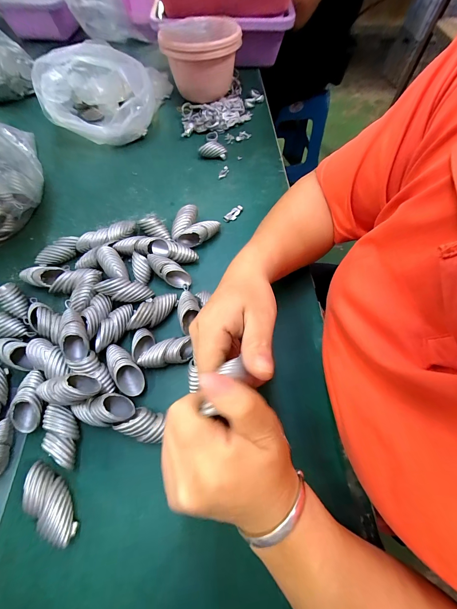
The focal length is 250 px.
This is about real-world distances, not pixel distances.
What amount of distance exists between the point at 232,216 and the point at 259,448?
0.316 metres

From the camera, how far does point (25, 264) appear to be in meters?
0.337

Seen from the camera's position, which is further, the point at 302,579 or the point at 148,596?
the point at 148,596

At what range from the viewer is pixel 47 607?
196 millimetres

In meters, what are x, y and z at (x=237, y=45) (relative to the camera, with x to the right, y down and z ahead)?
(0.014, -0.443, 0.415)

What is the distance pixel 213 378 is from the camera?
0.147 m

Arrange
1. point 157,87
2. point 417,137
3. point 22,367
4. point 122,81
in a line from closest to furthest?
1. point 417,137
2. point 22,367
3. point 122,81
4. point 157,87

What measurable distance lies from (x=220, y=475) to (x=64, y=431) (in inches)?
7.08

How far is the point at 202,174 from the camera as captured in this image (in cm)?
42.0

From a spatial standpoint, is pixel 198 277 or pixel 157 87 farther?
pixel 157 87

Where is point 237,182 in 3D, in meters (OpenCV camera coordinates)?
(0.015, -0.203, 0.411)

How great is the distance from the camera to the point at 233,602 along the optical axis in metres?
0.204

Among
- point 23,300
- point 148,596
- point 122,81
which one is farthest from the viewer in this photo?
point 122,81

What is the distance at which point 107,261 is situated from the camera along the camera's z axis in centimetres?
31.1

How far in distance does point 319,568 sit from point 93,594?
17.8 centimetres

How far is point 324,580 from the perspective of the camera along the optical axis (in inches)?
5.92

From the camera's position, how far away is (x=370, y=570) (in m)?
0.156

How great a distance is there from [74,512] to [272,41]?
2.602 ft

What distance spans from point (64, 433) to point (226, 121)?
533 mm

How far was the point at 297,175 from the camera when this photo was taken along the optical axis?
1.134m

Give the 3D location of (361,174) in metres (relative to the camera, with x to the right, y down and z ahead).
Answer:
(0.121, -0.119, 0.228)

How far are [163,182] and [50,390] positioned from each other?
0.339m

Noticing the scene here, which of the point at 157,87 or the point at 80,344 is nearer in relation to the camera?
the point at 80,344
